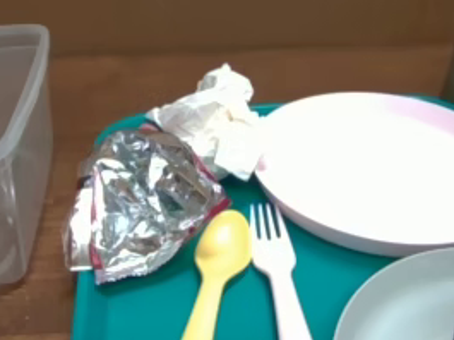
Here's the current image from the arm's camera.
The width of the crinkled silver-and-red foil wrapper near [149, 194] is 9.5 cm.
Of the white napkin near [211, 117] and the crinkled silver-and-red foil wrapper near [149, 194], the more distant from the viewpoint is the white napkin.
